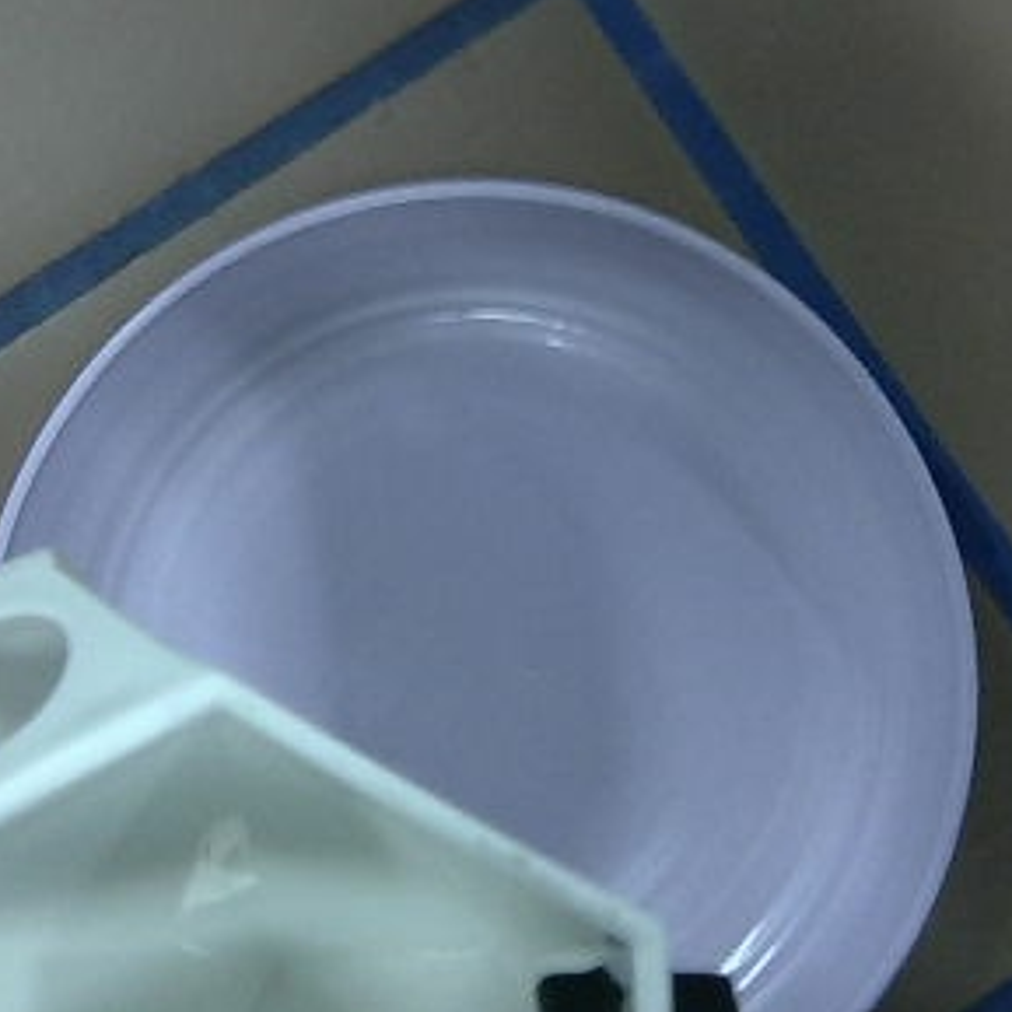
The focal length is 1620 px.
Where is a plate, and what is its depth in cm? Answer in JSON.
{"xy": [498, 470], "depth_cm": 34.3}
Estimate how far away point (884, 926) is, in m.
0.317
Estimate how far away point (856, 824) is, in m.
0.328
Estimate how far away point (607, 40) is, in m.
0.355
